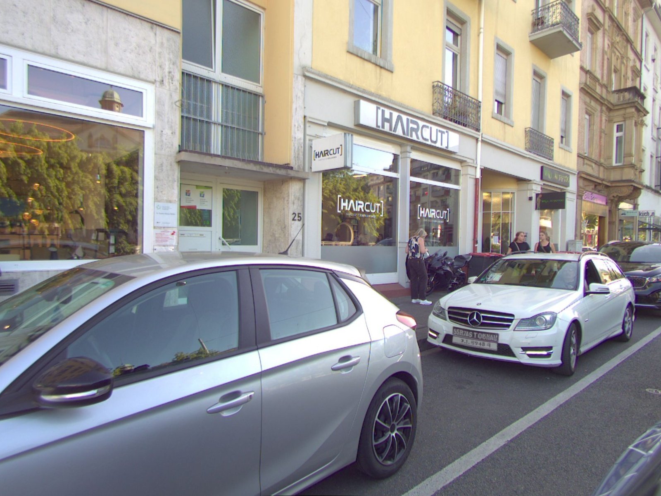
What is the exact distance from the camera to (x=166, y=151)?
6008 millimetres

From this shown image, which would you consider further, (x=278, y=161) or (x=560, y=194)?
(x=560, y=194)

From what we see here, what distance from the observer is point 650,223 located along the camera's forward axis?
2893 centimetres

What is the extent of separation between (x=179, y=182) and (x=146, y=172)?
1187 mm

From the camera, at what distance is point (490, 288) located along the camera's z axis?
5732mm

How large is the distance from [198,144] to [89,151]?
3.55 m

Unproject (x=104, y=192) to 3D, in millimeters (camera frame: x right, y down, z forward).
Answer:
(-4616, -1080, 8141)

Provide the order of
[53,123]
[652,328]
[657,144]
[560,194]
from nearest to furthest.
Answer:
[53,123], [652,328], [560,194], [657,144]

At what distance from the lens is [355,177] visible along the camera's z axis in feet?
53.4

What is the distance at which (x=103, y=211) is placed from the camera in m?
8.16

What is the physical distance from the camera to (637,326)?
25.9 ft

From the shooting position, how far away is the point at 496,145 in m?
13.2

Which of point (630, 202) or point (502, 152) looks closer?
point (502, 152)

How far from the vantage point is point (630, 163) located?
21218 millimetres

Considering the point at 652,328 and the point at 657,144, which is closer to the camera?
the point at 652,328

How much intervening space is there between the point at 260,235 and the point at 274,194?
2.89ft

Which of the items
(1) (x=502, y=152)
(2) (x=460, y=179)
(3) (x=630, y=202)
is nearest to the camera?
(2) (x=460, y=179)

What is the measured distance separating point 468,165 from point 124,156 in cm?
926

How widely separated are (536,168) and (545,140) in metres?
1.44

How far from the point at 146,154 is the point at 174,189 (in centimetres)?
117

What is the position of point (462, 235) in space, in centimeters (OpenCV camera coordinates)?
(387, -36, 1233)

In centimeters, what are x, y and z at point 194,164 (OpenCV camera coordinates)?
(-225, -132, 666)

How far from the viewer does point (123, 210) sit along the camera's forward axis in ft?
23.6
